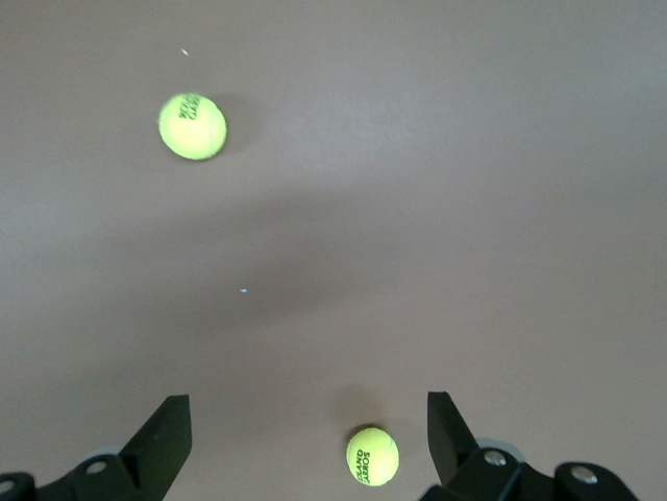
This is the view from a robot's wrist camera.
<question>Compute the displacement from the fingertips to the tennis ball at (193,127) in the end-effector frame. Give it in inches. Count right and up and forward as positive.</question>
<answer>-5.2, 6.2, 10.6</answer>
